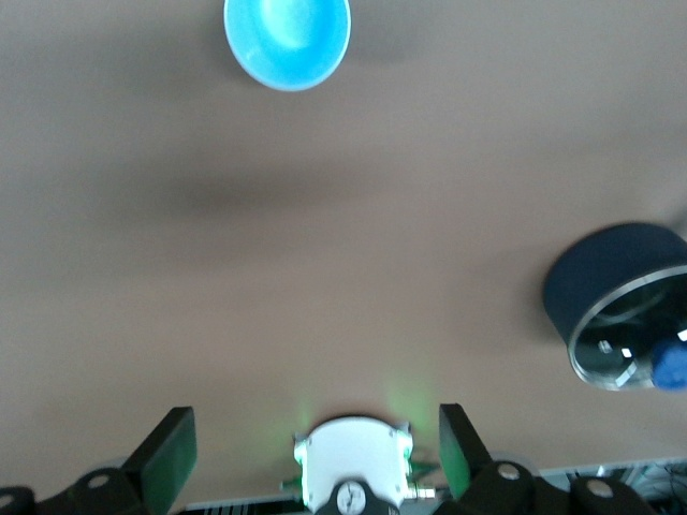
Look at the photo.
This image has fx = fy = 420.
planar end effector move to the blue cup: 3.4 cm left, then 21.0 cm up.
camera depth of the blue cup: 32.4 cm.
